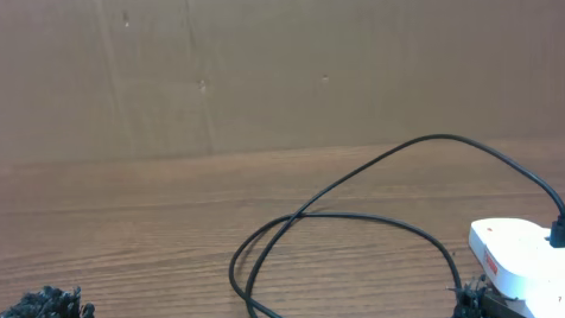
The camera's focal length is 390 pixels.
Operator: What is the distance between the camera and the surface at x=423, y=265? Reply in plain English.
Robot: From the viewpoint of this photo, the surface at x=423, y=265 is 36.2 centimetres away.
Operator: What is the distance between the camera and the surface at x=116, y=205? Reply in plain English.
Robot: From the viewpoint of this photo, the surface at x=116, y=205 is 52.0 centimetres away.
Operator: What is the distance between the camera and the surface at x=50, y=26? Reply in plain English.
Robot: From the viewpoint of this photo, the surface at x=50, y=26 is 58.0 centimetres away.
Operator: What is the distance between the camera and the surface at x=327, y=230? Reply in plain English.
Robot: From the viewpoint of this photo, the surface at x=327, y=230 is 42.6 centimetres away.
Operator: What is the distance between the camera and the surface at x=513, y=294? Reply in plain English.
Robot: From the viewpoint of this photo, the surface at x=513, y=294 is 28.6 centimetres away.
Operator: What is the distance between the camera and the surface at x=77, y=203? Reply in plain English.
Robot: From the viewpoint of this photo, the surface at x=77, y=203 is 53.4 centimetres away.
